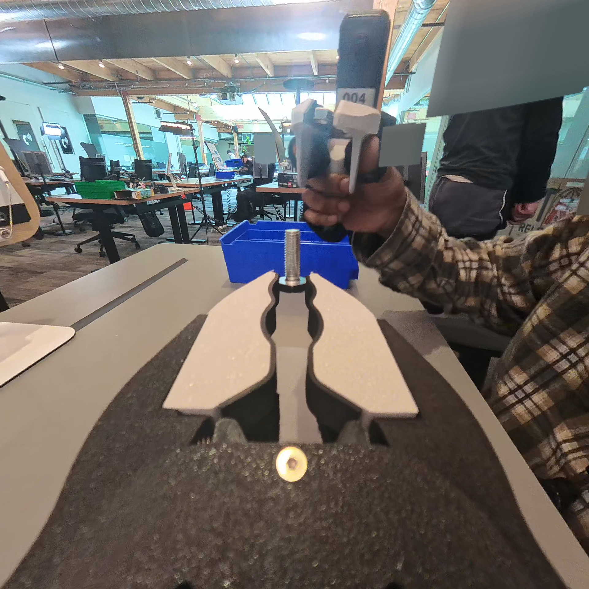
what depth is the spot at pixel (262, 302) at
10.2 centimetres
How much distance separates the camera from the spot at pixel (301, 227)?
67.0 centimetres
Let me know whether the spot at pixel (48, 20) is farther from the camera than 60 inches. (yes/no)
yes
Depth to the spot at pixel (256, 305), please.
10.0 centimetres
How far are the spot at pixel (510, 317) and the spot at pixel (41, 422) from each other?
59.5 centimetres
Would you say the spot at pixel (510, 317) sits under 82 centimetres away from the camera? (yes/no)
yes
